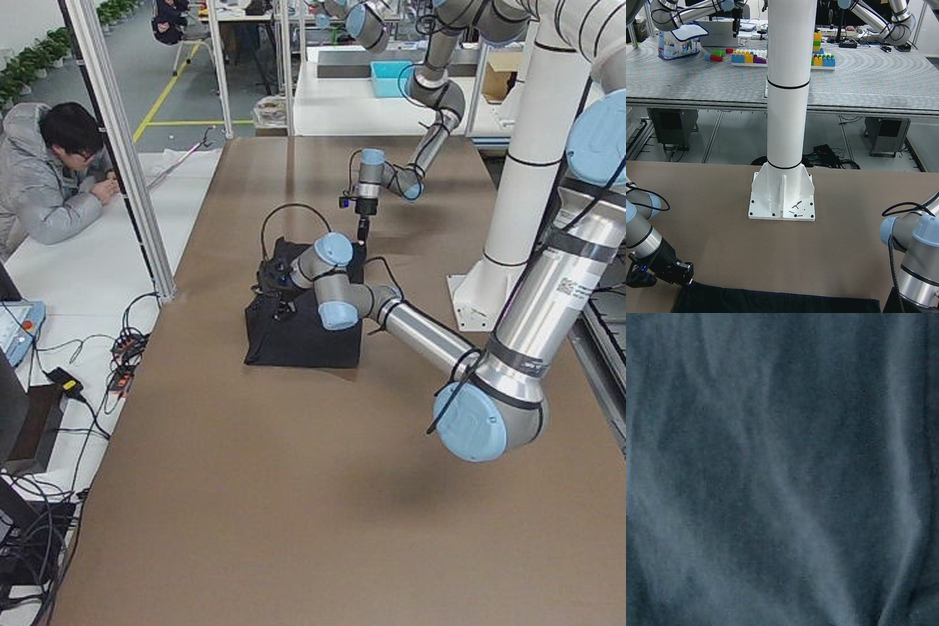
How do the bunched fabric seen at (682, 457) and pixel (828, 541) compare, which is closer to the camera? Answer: pixel (828, 541)
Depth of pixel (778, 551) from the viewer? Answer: ~17.8 cm
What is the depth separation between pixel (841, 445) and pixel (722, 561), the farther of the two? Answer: ~2.6 cm
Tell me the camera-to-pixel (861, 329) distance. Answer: ~15.7 cm
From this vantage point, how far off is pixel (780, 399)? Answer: ~17.0 cm
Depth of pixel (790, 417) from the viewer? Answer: ~16.9 cm
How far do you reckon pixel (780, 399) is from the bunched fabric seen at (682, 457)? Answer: ~4.3 cm
